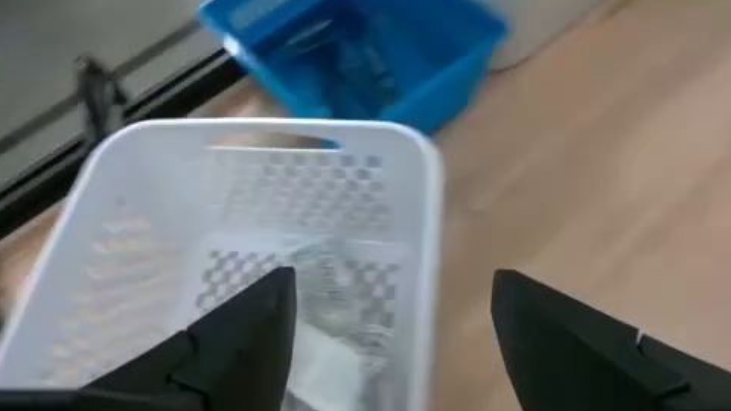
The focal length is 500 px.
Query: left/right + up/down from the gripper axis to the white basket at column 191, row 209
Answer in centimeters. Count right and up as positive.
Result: -9.2, -3.0
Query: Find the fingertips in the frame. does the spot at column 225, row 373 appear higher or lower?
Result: lower
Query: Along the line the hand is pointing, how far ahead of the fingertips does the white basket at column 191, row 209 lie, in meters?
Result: 0.143
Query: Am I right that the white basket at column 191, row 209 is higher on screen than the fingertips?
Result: yes
